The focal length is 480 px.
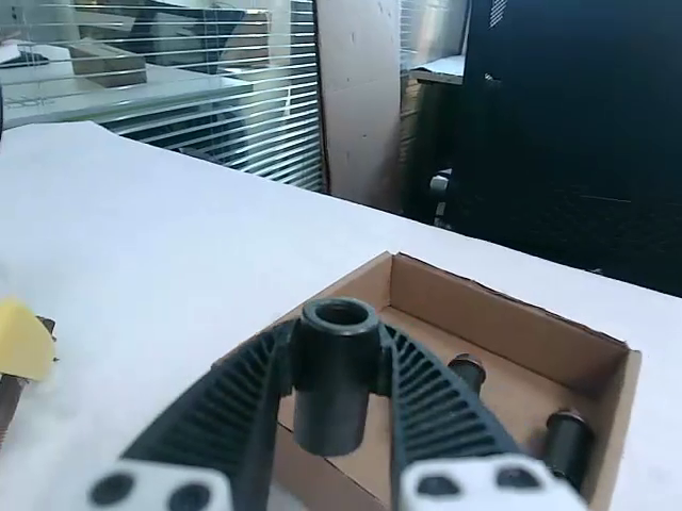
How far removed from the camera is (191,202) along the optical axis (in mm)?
444

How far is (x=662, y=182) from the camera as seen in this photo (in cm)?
60.9

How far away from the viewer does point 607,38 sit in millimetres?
575

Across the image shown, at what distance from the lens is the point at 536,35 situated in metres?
0.618

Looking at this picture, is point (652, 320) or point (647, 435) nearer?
point (647, 435)

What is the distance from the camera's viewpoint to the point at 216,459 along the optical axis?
0.081 metres

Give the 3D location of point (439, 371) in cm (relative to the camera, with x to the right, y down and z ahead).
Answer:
(2.0, 2.5, 10.6)

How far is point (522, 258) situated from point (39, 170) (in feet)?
1.518

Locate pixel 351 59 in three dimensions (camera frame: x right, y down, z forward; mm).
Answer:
(4, -420, 1024)

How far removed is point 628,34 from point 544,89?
0.113 m

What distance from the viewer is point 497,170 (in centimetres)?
71.7

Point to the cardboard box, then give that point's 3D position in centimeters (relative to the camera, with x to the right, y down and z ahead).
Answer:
[502, 325], at (9.1, 4.1, 28.7)

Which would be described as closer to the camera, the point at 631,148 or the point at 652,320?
the point at 652,320

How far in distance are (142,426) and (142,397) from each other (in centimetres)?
1.8

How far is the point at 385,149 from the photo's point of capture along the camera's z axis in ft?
4.205

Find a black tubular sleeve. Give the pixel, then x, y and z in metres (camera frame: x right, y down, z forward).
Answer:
(333,410), at (-0.004, 0.039, 0.120)

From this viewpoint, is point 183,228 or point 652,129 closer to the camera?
point 183,228

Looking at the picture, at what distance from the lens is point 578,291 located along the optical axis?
373mm

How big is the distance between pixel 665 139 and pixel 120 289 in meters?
0.622
